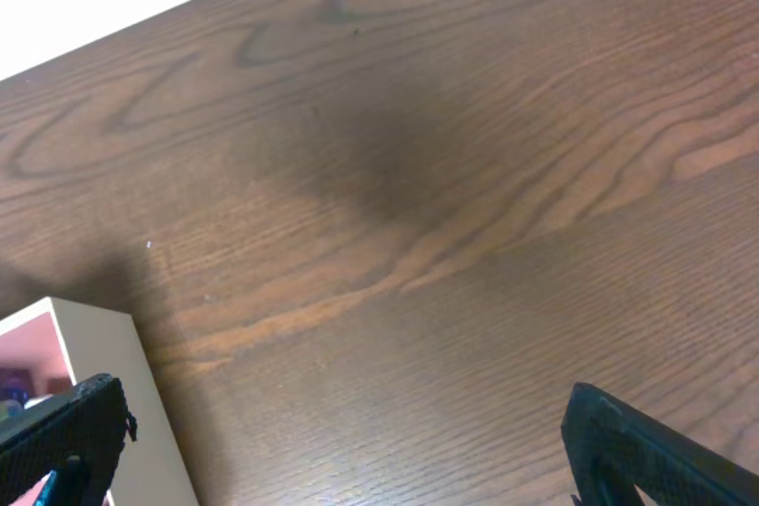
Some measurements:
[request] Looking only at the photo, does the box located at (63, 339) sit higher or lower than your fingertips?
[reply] higher
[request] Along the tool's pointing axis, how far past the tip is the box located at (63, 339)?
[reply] 6.1 in
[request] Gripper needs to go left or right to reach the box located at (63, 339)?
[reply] left
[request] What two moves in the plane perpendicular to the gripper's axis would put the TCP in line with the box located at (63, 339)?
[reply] left: 6.6 in and down: 3.6 in
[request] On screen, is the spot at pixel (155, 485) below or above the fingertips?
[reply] below
